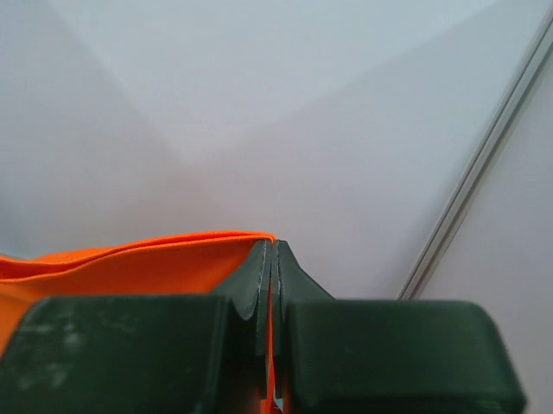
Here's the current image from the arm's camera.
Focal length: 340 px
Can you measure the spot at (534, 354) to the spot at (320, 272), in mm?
441 millimeters

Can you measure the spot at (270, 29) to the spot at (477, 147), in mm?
435 millimeters

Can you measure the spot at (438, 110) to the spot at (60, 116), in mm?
761 millimeters

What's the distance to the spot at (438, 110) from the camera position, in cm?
60.6 centimeters

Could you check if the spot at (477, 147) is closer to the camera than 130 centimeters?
yes

